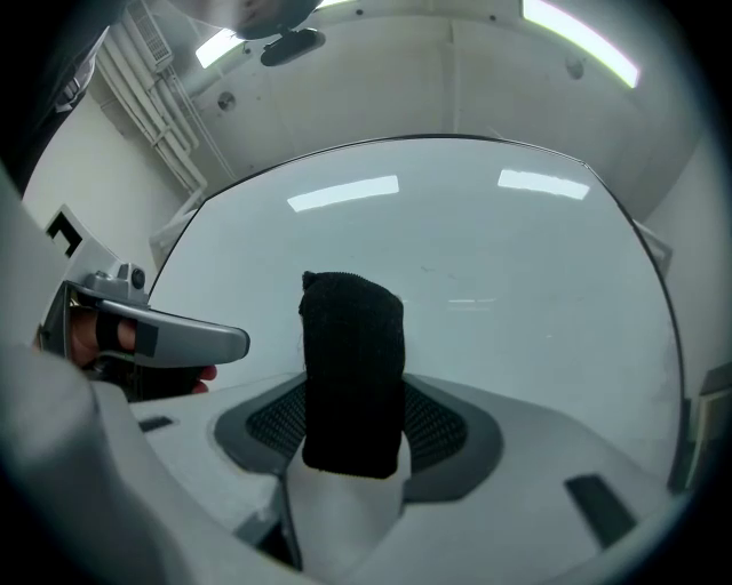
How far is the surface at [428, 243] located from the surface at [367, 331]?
Roughly 132 mm.
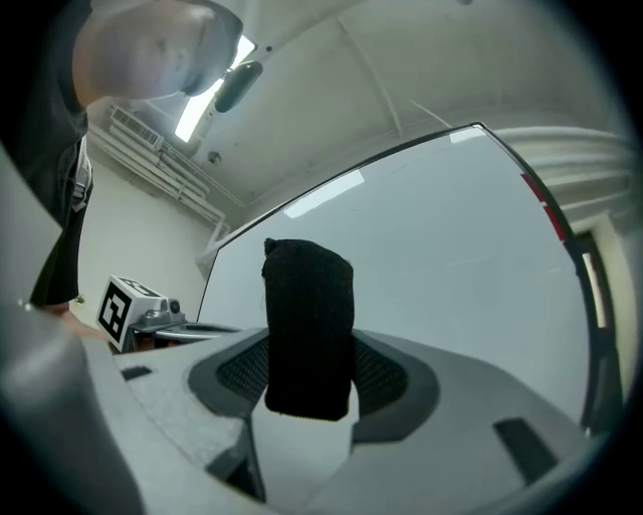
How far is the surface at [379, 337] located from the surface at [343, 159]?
Roughly 2118 mm.
